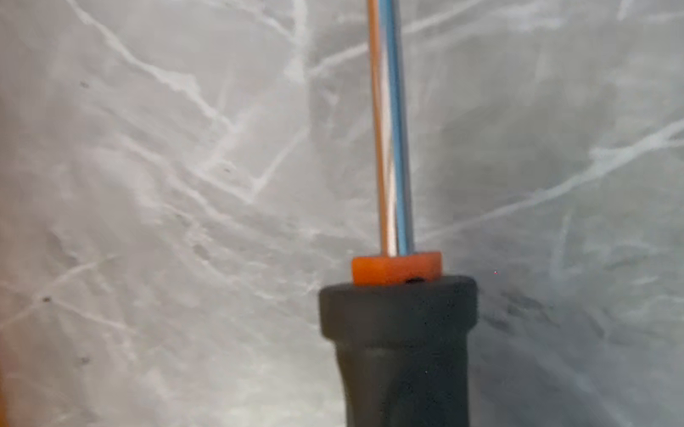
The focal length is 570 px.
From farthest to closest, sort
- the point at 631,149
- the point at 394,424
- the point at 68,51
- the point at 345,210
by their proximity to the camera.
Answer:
1. the point at 68,51
2. the point at 345,210
3. the point at 631,149
4. the point at 394,424

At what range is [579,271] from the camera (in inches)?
4.17

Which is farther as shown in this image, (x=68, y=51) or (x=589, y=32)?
(x=68, y=51)

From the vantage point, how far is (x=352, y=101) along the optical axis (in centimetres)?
12.1

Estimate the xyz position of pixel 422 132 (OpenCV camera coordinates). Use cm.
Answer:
(1.7, -1.5, 11.6)

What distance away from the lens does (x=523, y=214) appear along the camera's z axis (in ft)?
0.36

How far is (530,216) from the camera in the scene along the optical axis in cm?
10.9

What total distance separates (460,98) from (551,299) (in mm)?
42

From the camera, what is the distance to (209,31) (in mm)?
131

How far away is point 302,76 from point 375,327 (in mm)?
61

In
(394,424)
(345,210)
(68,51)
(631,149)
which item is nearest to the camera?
(394,424)

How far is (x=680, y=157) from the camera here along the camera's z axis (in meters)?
0.10

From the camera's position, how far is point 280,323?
5.07 inches

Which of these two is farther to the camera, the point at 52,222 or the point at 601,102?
the point at 52,222

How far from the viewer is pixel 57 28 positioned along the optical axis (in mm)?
144

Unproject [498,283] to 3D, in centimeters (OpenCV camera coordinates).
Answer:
(3.2, 1.3, 11.2)

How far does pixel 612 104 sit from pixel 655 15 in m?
0.02

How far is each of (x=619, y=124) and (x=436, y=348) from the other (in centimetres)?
5.6

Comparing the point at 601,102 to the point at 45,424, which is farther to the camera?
the point at 45,424

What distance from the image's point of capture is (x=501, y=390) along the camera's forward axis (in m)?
0.11

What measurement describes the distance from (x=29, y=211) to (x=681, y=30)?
0.15m

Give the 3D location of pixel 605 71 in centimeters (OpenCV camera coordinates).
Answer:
(5.1, -2.5, 10.3)
